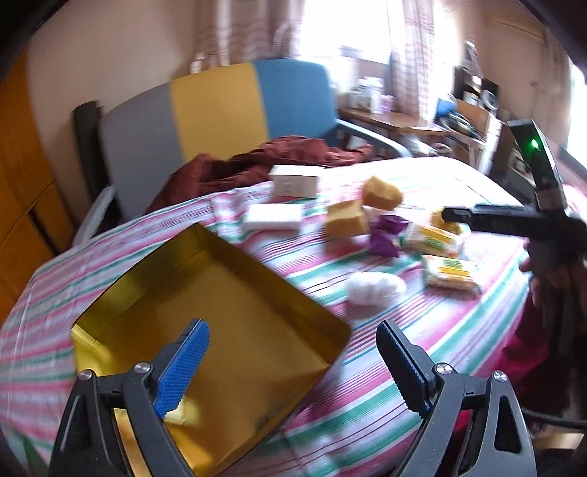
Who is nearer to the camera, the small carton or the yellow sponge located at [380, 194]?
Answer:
yellow sponge
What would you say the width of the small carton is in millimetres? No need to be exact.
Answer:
95
